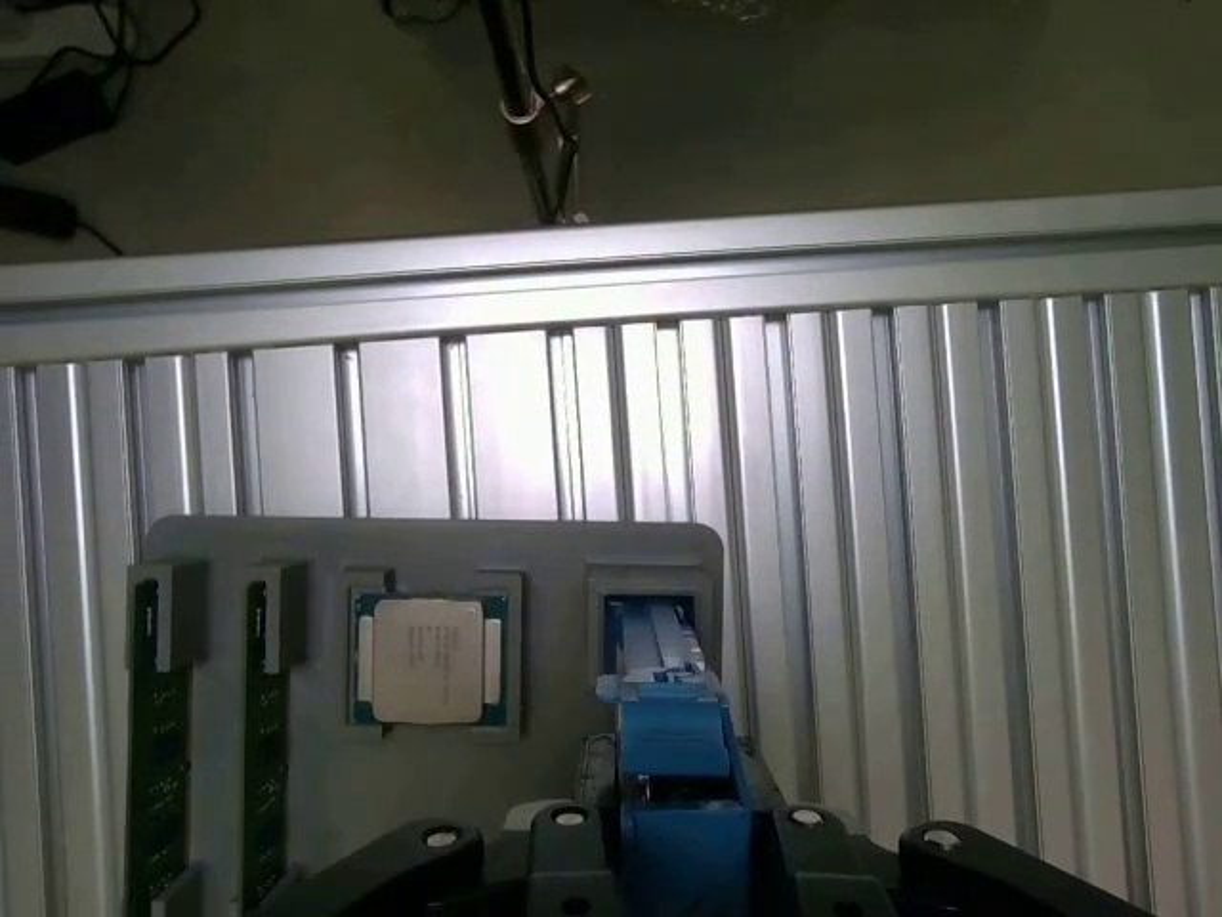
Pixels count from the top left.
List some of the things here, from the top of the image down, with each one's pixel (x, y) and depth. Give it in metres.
- metal stand pole: [520, 107]; 0.439 m
- black power adapter: [56, 111]; 1.113 m
- green RAM module: [266, 694]; 0.247 m
- green RAM module: [159, 700]; 0.246 m
- gray plastic tray: [348, 786]; 0.261 m

